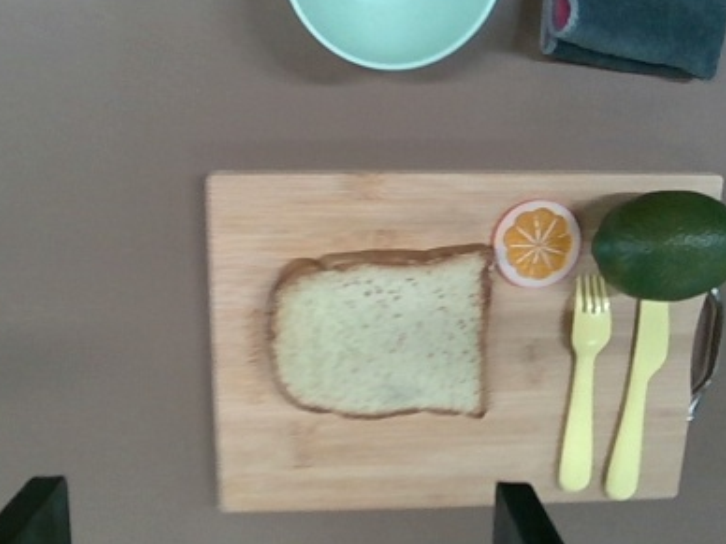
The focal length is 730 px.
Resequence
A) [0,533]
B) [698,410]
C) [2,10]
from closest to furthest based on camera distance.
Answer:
[0,533], [2,10], [698,410]

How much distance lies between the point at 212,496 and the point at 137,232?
197mm

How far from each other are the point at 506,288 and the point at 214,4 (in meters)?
0.257

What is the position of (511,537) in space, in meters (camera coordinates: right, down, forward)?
(0.027, 0.048, 0.134)

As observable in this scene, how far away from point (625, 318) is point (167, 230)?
0.309 m

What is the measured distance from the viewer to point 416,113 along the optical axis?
17.88 inches

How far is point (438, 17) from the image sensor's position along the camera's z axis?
0.409 metres

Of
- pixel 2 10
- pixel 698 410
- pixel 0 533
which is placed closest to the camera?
pixel 0 533

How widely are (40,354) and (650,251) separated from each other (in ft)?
1.280

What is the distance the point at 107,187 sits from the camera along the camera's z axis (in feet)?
1.475

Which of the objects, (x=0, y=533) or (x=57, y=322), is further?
(x=57, y=322)

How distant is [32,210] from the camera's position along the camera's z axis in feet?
1.475

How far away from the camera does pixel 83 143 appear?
1.445ft

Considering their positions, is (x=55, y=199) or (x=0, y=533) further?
(x=55, y=199)

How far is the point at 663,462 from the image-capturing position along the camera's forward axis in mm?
530

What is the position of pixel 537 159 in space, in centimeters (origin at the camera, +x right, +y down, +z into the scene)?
(11.3, -7.3, 46.9)

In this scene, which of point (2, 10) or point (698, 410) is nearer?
point (2, 10)

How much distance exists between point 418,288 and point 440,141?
0.095m

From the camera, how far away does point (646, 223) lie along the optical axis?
42.3cm

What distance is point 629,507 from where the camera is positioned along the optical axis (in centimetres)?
54.9

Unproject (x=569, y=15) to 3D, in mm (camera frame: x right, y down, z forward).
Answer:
(116, -144, 404)

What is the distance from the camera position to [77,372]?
1.584ft

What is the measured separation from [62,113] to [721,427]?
0.502m
